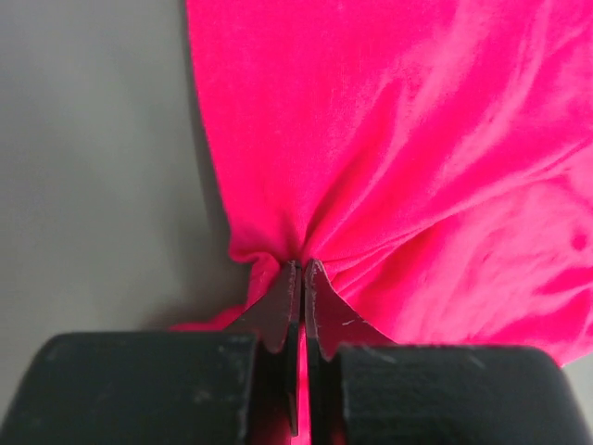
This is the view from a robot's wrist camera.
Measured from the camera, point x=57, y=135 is 0.101 metres away.
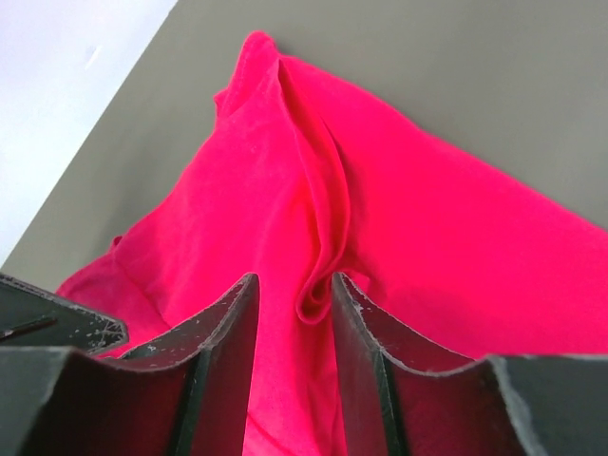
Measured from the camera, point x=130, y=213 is 0.287 metres away.
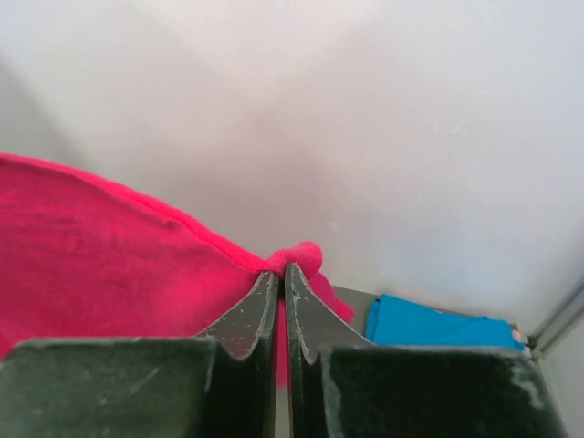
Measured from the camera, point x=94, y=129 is 0.654 metres away.
